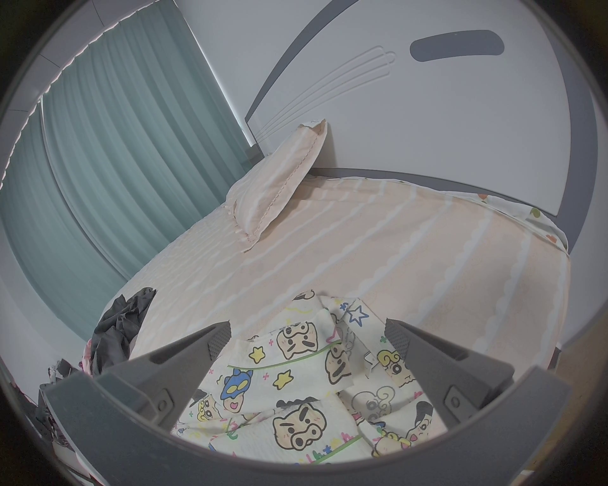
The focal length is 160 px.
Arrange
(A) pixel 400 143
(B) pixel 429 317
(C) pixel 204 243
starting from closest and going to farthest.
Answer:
(B) pixel 429 317 → (A) pixel 400 143 → (C) pixel 204 243

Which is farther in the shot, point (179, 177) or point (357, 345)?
point (179, 177)

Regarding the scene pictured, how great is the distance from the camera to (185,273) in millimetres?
481

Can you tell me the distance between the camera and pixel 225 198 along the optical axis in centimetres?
144.2

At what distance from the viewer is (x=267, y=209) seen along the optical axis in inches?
18.01

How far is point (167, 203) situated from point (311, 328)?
160.8 cm

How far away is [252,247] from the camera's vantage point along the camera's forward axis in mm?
417

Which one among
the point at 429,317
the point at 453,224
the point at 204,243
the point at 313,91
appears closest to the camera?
the point at 429,317

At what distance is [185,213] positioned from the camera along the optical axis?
1.262 meters

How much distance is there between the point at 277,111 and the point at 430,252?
766mm

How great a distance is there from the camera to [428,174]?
27.9 cm

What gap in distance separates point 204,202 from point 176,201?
25.5 centimetres

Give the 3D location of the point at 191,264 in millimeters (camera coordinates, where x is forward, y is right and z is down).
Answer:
(517, -406, 75)

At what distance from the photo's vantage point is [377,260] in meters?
0.237

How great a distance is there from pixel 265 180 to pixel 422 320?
0.477 m

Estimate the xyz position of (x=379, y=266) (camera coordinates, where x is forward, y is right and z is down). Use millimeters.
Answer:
(228, 111, 35)

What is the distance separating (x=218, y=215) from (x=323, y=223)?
73.1 centimetres

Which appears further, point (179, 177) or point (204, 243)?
point (179, 177)

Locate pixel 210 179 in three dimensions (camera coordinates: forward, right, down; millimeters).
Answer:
(1300, -845, -577)

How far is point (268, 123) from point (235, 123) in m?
0.739

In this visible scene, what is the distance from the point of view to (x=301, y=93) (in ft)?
1.359

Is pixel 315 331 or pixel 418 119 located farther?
pixel 418 119

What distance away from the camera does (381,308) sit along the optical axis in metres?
0.180
